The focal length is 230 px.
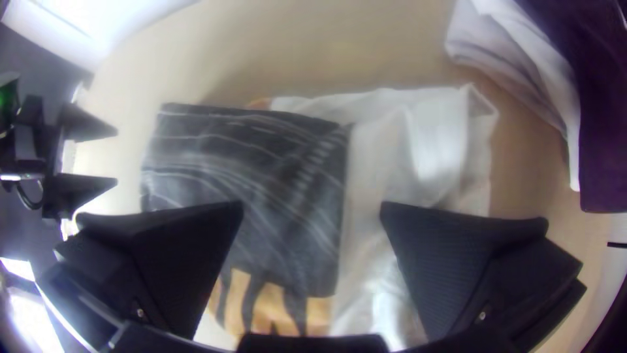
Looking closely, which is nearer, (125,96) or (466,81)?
(466,81)

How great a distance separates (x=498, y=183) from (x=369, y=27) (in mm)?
195

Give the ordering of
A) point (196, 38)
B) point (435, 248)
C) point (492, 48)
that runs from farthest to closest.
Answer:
point (196, 38) → point (492, 48) → point (435, 248)

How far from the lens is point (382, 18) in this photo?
0.658ft

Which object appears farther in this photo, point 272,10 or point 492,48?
point 272,10

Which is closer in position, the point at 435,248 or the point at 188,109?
the point at 435,248

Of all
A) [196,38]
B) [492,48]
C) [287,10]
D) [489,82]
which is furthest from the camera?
[196,38]

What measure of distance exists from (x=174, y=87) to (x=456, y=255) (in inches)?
13.20

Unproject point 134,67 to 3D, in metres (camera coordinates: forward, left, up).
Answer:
(0.319, 0.359, 0.166)

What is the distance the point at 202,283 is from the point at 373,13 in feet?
0.861

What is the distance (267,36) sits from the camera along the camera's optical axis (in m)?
0.232

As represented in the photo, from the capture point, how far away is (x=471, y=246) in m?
0.046

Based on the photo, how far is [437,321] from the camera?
52 mm

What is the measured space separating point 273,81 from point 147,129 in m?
0.212

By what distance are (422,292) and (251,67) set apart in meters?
0.244

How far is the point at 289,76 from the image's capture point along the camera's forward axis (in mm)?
213

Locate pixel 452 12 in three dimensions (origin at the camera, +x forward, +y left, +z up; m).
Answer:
(0.182, -0.156, 0.156)

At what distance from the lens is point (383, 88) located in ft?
0.610

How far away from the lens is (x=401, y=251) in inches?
3.25

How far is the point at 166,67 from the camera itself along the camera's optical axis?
0.913 feet

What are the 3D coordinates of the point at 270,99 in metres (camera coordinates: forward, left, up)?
(0.206, 0.042, 0.047)

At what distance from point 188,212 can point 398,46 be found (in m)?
0.214

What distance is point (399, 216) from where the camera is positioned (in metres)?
0.085
